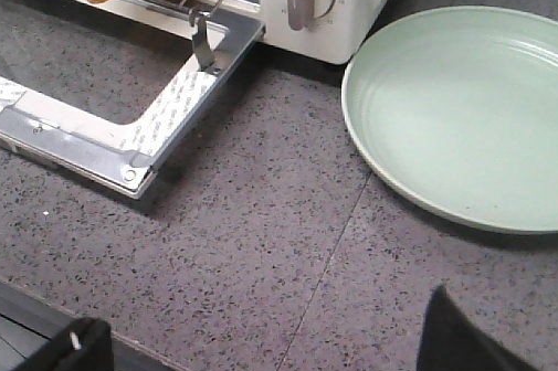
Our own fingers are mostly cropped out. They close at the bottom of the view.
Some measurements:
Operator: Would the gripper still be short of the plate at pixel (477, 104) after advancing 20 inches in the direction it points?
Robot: No.
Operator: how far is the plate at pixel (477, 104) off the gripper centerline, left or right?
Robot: 15.1 centimetres right.
